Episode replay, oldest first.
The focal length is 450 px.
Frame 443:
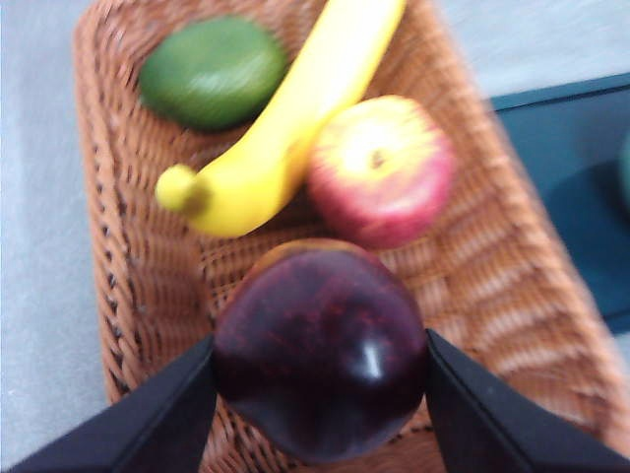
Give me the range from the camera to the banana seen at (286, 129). Looks like 0.223 m.
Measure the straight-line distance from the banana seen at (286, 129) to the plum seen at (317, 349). Around 0.151 m.
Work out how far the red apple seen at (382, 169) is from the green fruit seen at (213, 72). They're about 0.105 m apart.
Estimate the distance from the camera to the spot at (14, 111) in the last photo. Somewhere near 0.288 m.
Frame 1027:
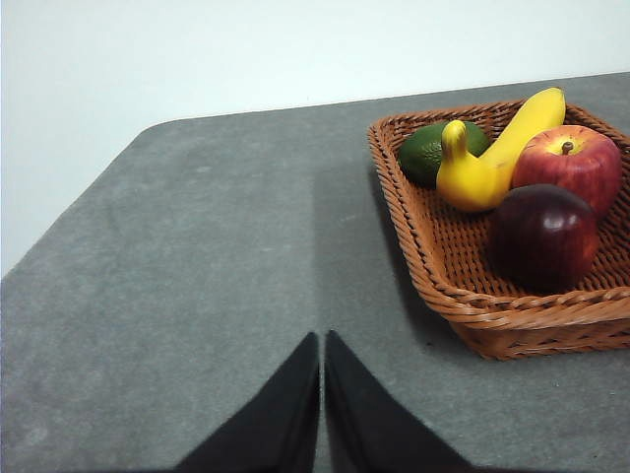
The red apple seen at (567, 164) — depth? I'd estimate 0.300 m.
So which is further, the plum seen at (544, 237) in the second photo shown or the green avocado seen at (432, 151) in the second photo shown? The green avocado is the more distant one.
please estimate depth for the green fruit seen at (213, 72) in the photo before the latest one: That's 0.231 m.
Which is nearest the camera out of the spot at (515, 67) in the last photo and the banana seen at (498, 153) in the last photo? The nearer one is the banana seen at (498, 153) in the last photo.
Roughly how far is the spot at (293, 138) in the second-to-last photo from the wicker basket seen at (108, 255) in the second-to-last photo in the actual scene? About 0.100 m.
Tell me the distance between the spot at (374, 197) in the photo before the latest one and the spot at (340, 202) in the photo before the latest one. approx 0.015 m
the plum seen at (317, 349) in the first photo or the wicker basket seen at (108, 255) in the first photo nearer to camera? That would be the plum.
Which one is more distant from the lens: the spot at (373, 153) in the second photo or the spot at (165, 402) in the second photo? It's the spot at (373, 153) in the second photo.
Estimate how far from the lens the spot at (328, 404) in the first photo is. Its depth is about 0.093 m.
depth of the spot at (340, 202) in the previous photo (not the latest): 0.196 m, roughly.
